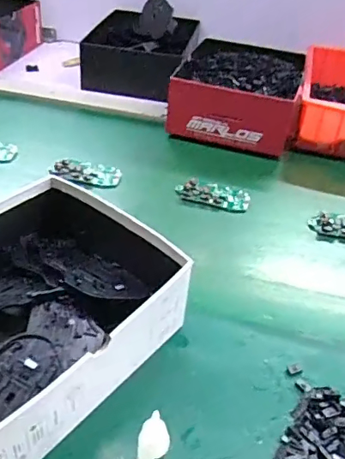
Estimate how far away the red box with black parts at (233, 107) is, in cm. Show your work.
Edge pixels: (168, 85), (299, 108)
Real span ≈ 22.2 cm
Span in the image = √((299 - 168)² + (108 - 85)²) = 133 px
Focal length ≈ 500 px
Distance from the camera = focal length · real span / span in the image = 500 · 22.2 / 133 = 83.5 cm
